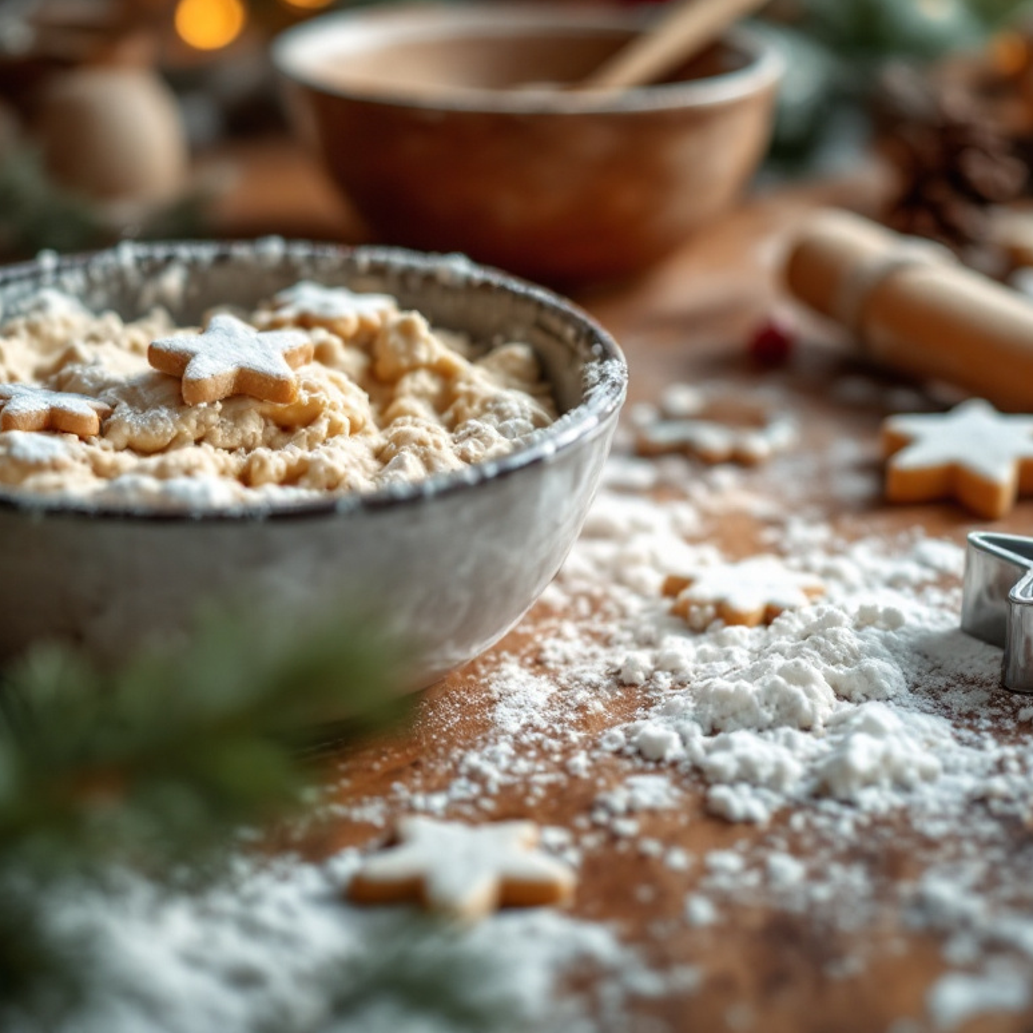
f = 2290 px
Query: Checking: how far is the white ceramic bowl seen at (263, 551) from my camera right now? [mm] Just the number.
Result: 550
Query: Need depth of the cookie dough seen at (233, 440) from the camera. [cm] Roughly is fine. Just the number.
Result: 61
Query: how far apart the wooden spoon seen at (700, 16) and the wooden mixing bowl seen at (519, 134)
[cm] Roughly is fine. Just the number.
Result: 13
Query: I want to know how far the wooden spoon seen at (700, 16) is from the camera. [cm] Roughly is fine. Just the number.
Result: 94
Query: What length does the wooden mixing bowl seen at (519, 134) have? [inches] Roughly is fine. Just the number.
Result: 7
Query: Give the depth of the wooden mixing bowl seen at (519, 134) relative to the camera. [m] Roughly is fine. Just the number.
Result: 0.86
